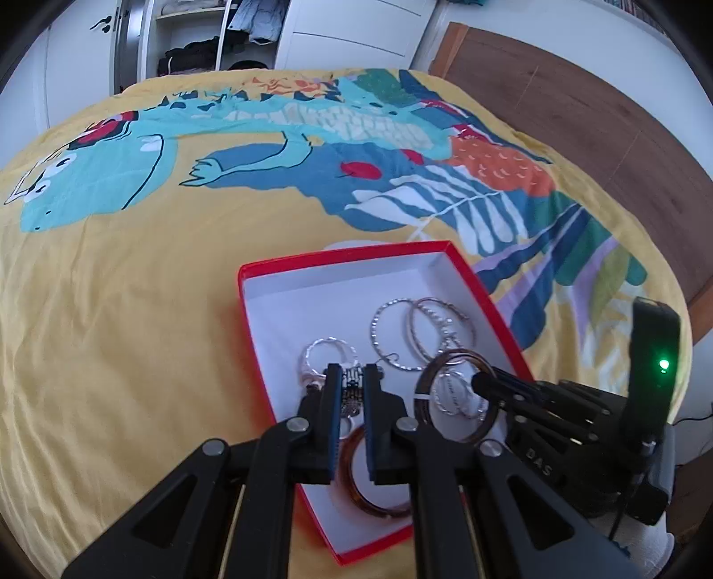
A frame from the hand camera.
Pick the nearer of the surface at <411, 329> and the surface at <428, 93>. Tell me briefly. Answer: Should be the surface at <411, 329>.
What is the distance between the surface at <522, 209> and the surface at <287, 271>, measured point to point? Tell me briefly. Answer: Looks like 43.8 centimeters.
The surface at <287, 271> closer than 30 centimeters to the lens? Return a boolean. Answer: true
